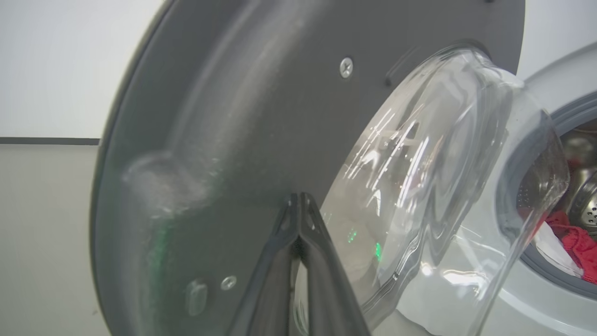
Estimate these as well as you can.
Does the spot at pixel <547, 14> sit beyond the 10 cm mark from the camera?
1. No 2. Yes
2
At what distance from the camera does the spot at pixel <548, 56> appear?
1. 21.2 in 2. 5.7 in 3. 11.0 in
3
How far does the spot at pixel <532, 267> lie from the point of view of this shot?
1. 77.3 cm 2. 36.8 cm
2
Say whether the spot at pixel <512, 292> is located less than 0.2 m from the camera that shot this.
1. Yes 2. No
2
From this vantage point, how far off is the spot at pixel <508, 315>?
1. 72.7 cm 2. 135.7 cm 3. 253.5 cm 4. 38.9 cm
4
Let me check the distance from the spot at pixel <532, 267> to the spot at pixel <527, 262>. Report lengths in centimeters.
1.1 cm
